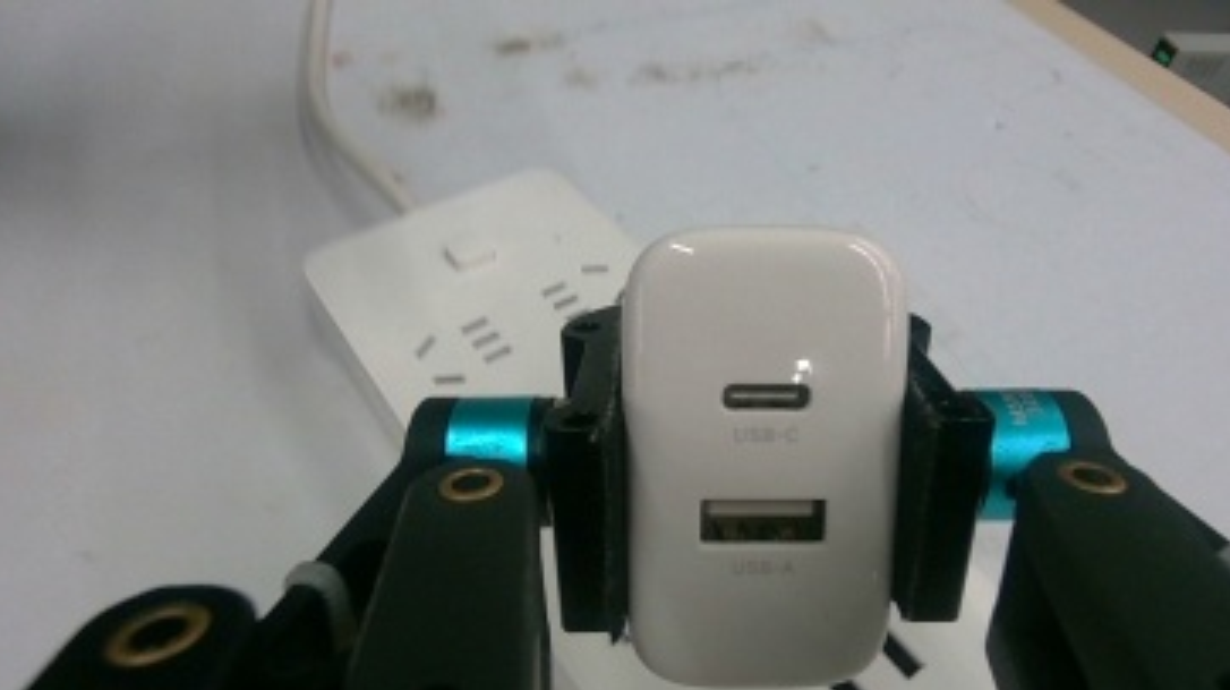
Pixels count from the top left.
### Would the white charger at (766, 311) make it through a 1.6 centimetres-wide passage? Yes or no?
No

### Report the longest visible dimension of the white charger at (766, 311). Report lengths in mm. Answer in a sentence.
The estimate for the length of the white charger at (766, 311) is 60 millimetres.

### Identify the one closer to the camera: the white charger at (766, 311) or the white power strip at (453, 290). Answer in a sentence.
Of the white charger at (766, 311) and the white power strip at (453, 290), the camera is closer to the white charger.

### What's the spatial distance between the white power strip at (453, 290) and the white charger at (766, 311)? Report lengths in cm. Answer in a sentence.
Taking depth into account, the white power strip at (453, 290) and the white charger at (766, 311) are 14.0 centimetres apart.

